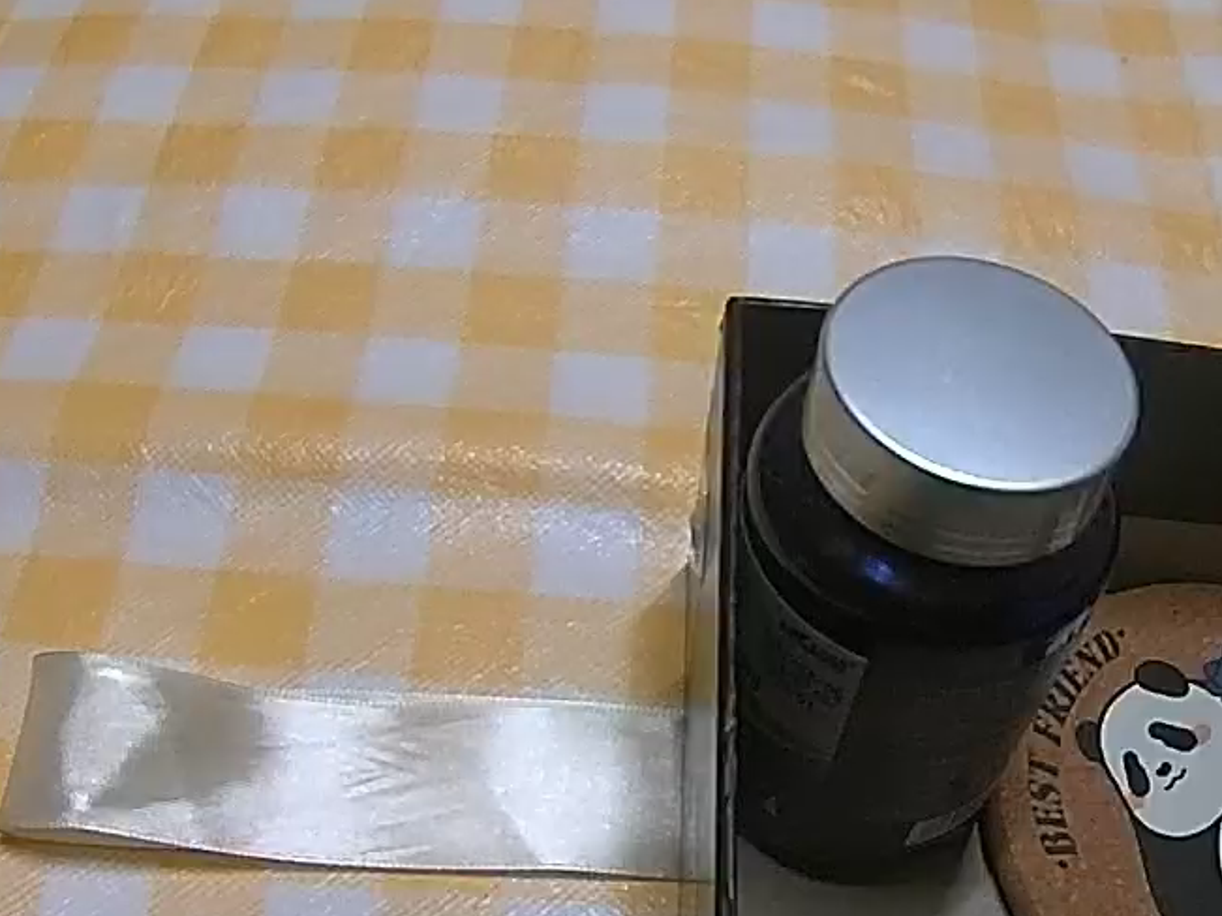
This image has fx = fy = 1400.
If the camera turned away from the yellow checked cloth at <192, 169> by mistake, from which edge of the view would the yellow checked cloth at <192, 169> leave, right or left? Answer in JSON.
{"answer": "left"}

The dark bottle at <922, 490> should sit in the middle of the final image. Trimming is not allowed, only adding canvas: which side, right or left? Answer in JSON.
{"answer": "right"}

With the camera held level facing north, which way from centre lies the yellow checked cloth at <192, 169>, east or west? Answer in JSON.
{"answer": "west"}

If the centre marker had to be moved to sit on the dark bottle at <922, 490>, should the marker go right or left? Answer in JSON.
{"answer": "right"}

